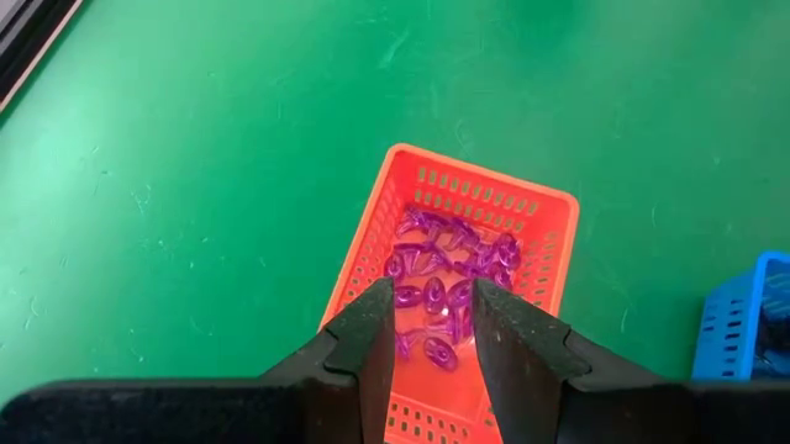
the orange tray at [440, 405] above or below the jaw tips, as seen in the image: below
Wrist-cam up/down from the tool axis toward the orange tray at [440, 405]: down
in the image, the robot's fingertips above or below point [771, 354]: above
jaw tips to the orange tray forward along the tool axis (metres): 0.094
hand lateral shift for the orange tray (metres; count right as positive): 0.015
